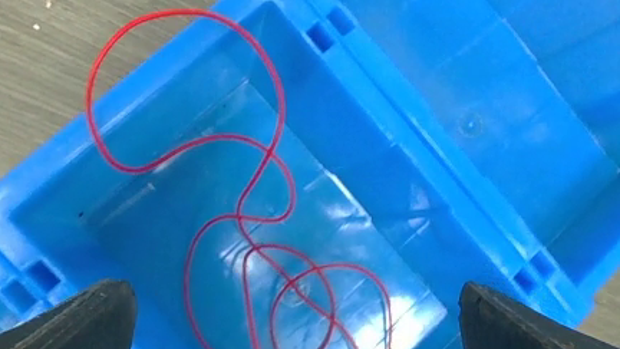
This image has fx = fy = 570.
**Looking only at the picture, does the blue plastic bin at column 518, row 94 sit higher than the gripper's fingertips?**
Yes.

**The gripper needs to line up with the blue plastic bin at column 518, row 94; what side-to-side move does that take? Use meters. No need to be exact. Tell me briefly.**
Something like 0.14 m to the right.

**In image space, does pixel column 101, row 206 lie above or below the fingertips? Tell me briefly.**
Pixel column 101, row 206 appears above the fingertips in the photo.

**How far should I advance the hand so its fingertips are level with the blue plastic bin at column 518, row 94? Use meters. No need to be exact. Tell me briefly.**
About 0.21 m along the axis.

